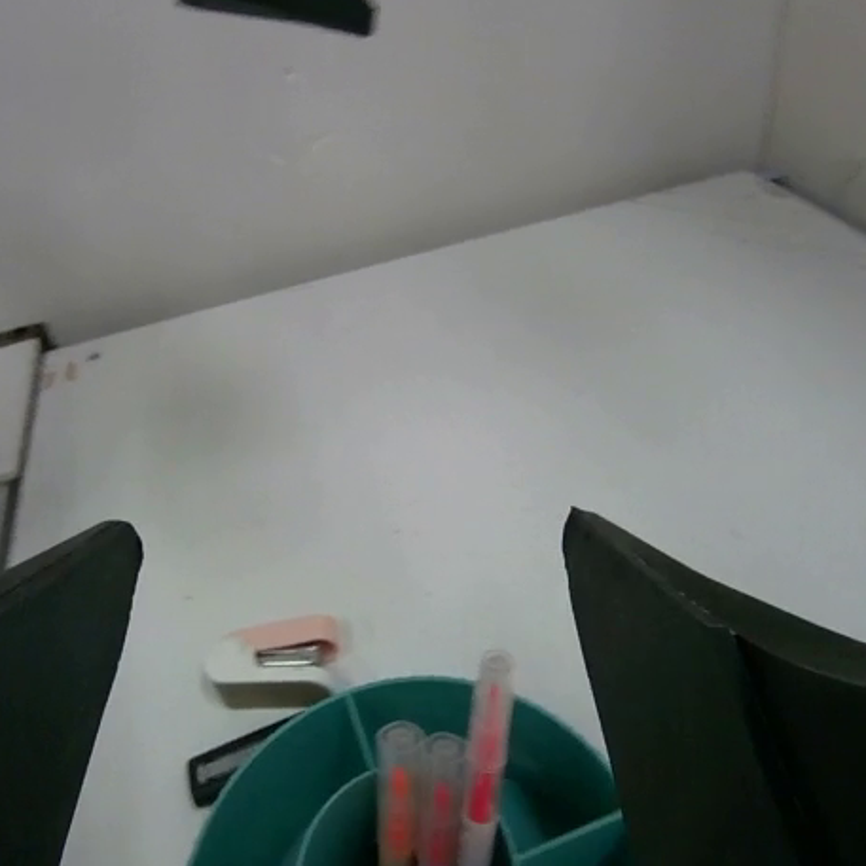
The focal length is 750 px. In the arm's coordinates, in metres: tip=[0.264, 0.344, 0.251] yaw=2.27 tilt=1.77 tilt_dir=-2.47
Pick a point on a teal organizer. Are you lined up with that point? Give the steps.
Teal organizer: pixel (294, 817)
Spot straight below the gripper: (403, 780)
Offset right in the picture ≈ -0.048 m
Offset up in the picture ≈ 0.025 m (measured parallel to the ground, though from here the point appears below the landing spot)
Picture right, in the arm's axes = (cos(yaw), sin(yaw)) = (cos(2.27), sin(2.27)) = (-0.644, 0.765)
Picture up, in the arm's axes = (-sin(yaw), cos(yaw)) = (-0.765, -0.644)
Move = offset right × picture right + offset up × picture up = -0.048 × (-0.644, 0.765) + 0.025 × (-0.765, -0.644) = (0.012, -0.053) m
Target = tip + move = (0.264, 0.344) + (0.012, -0.053) = (0.276, 0.291) m
Distance to move = √(0.012² + (-0.053)²) = 0.054 m
Lined up (within 0.02 m)? 0.054 ≥ 0.02, so no
